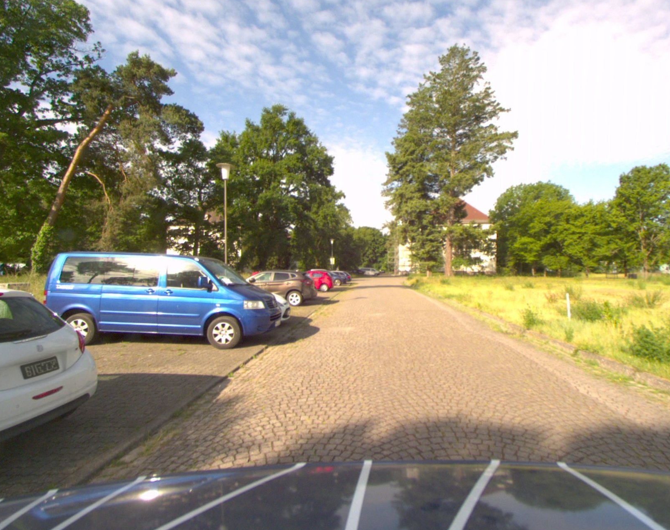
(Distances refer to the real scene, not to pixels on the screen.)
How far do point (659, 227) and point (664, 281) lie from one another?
746 cm

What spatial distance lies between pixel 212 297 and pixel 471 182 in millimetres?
38769

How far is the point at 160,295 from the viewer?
7984 mm

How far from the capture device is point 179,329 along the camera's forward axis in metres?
7.92

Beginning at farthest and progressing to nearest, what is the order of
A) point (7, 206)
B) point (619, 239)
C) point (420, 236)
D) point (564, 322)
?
point (420, 236) → point (619, 239) → point (7, 206) → point (564, 322)

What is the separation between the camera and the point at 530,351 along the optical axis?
7.51 m

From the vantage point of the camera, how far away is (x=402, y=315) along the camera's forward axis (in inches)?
516

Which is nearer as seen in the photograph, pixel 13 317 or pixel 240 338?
pixel 13 317

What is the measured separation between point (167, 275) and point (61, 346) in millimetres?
4335

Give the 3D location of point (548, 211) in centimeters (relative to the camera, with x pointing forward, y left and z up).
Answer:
(4827, -2899, 715)

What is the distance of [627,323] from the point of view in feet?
27.1

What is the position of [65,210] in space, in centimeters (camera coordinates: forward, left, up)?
(3298, 2156, 440)

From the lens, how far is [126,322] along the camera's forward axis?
7.99 m

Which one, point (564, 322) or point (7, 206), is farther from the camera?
point (7, 206)

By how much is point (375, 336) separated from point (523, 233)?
5053cm

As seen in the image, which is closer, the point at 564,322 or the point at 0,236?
the point at 564,322

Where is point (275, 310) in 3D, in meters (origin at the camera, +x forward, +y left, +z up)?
(8.88, 1.31, -1.06)

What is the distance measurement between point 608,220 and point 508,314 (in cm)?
3694

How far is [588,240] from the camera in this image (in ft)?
140

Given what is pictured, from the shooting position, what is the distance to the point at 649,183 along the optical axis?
3627 centimetres

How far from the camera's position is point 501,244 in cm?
7106

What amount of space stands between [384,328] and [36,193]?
3306cm

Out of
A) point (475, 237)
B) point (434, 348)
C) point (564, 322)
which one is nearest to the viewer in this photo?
point (434, 348)
